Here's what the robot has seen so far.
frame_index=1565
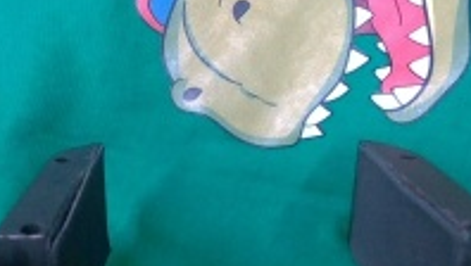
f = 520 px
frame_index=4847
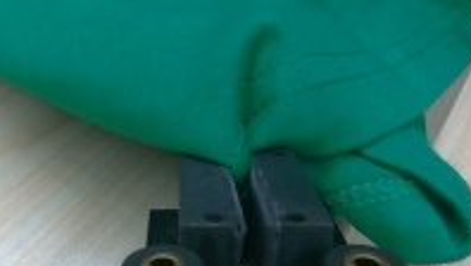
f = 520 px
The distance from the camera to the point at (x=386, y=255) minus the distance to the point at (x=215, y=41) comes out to -6.5 cm.
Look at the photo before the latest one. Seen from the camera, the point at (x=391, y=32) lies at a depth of 13.0 cm.
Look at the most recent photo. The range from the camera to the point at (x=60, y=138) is 15.9 cm.
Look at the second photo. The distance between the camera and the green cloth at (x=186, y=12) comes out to 15.2 cm.
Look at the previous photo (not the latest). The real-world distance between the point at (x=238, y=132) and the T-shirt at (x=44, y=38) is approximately 6.8 cm.
